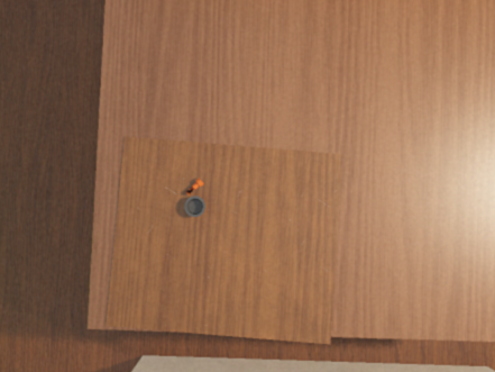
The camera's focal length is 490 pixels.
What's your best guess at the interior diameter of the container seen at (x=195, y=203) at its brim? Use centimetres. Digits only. 3.1
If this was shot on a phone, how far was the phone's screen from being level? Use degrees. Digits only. 3
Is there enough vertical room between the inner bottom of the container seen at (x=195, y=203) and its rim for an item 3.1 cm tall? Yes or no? No.
